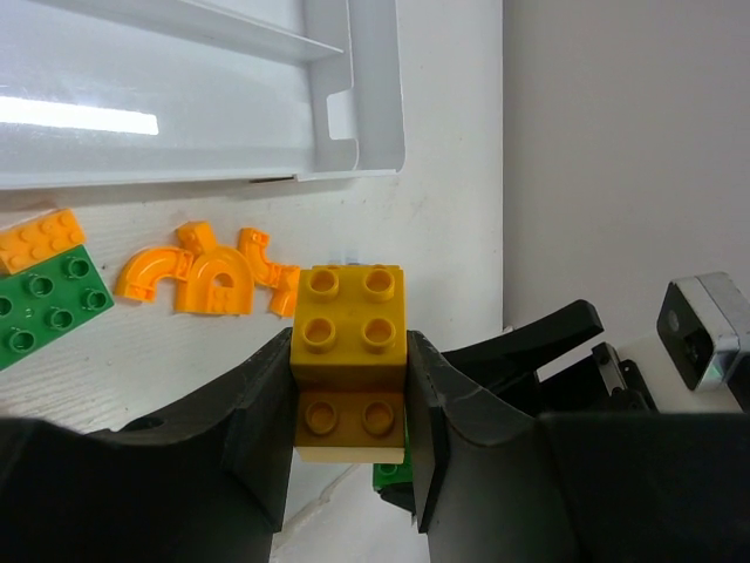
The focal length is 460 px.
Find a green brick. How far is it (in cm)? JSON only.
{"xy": [50, 298], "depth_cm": 18.9}
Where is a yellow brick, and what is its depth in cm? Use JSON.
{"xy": [35, 241], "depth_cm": 18.4}
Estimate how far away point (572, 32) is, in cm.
67.9
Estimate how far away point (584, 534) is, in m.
0.034
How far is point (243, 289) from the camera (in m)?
0.279
